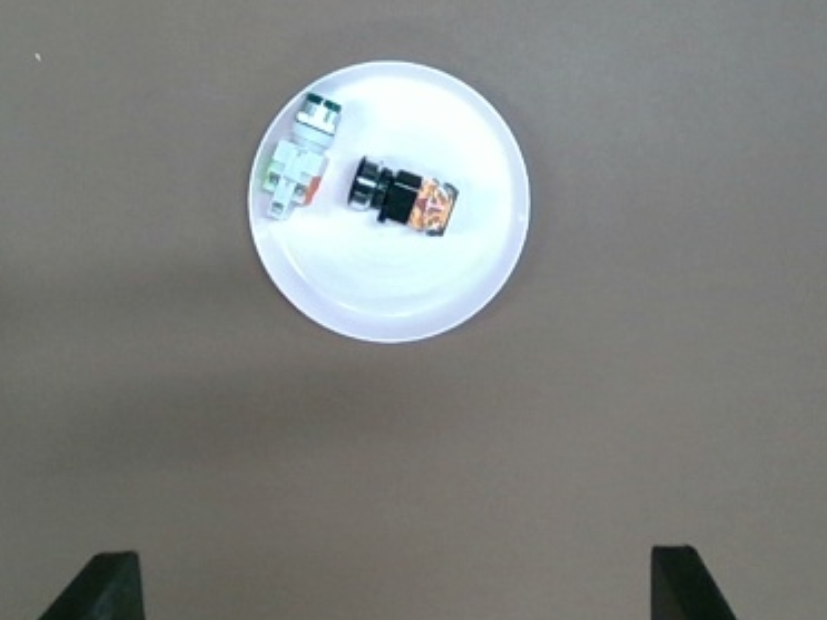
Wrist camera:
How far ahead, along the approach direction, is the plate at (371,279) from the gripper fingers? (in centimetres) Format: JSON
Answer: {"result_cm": 42.4}
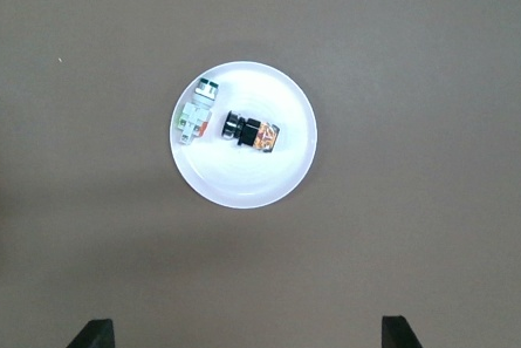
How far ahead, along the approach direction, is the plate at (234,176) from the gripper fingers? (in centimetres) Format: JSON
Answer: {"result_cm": 42.7}
